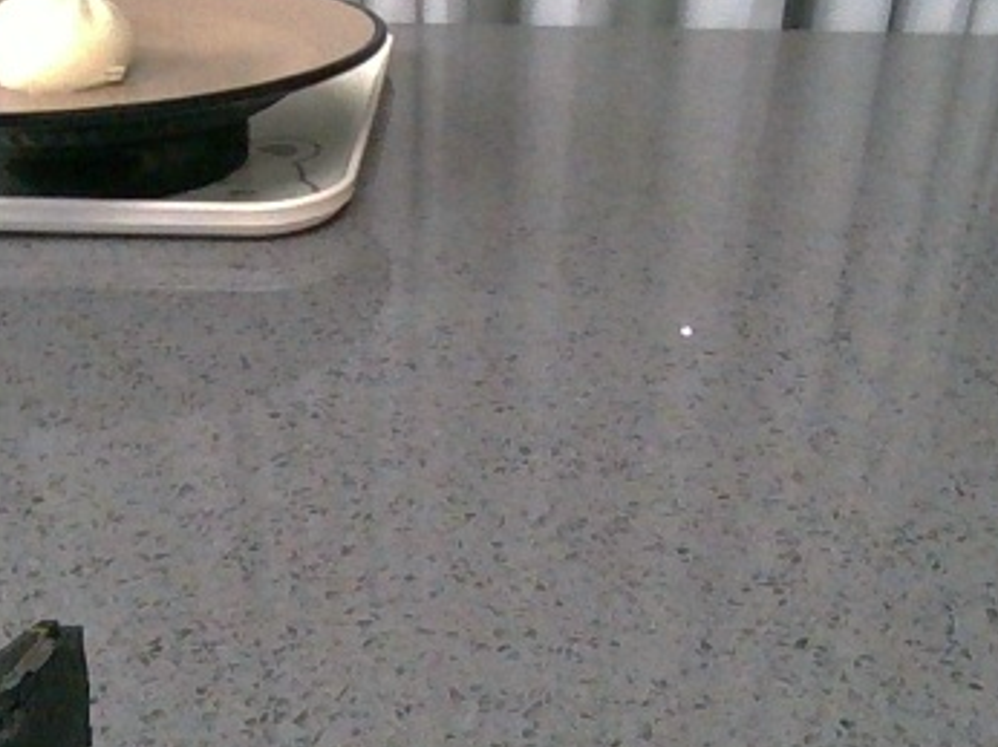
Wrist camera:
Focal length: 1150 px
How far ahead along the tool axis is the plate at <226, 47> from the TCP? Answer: 16.7 in
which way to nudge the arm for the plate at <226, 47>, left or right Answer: left
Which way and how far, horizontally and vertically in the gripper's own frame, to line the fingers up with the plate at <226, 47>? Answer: 3.9 in to the left, 1.8 in down
